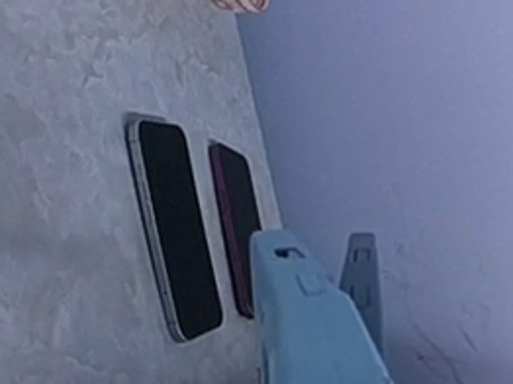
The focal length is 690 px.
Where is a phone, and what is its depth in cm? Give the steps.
Position in the image: (161, 161)
Endpoints: (152, 118), (196, 335)
Size in pixels = √((196 − 152)² + (335 − 118)²) = 221 px
True size ≈ 14.6 cm
Distance from the camera = focal length × true size / size in pixels = 690 × 14.6 / 221 = 45.6 cm
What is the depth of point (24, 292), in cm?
29.8
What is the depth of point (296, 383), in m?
0.074
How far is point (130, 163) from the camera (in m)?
0.428
